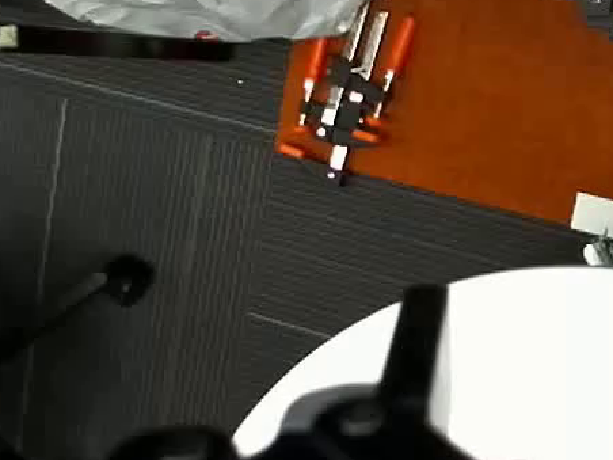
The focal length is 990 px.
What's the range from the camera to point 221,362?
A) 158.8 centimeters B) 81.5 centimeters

A

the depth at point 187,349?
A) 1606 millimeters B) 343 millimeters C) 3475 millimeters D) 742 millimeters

A

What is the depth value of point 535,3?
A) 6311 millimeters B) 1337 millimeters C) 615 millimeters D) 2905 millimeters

B

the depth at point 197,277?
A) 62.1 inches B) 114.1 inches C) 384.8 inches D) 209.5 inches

A

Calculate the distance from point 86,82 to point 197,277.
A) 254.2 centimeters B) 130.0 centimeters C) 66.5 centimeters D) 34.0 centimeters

D

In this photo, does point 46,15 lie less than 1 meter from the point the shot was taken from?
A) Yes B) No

B

